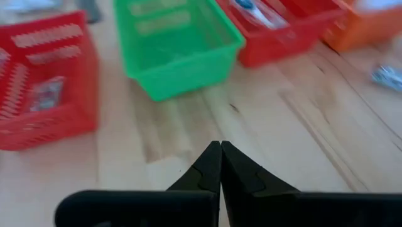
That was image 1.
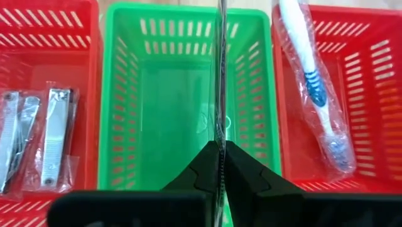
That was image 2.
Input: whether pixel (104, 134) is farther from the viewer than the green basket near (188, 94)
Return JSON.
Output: {"result": false}
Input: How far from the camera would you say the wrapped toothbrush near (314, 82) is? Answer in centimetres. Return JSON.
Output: {"result_cm": 16.1}
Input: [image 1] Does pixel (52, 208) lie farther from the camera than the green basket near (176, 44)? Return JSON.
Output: {"result": false}
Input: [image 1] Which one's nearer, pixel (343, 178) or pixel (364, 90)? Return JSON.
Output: {"result": "pixel (343, 178)"}
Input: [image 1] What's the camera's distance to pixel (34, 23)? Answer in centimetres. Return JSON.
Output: {"result_cm": 23.8}
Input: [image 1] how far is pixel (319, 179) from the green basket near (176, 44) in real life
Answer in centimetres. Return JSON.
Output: {"result_cm": 22.9}
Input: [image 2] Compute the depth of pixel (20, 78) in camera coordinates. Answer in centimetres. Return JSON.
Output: {"result_cm": 17.2}
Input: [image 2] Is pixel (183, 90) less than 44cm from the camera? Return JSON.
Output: {"result": true}
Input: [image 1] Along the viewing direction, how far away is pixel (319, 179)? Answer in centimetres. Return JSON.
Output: {"result_cm": 17.1}
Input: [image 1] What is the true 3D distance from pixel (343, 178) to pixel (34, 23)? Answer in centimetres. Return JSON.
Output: {"result_cm": 36.1}
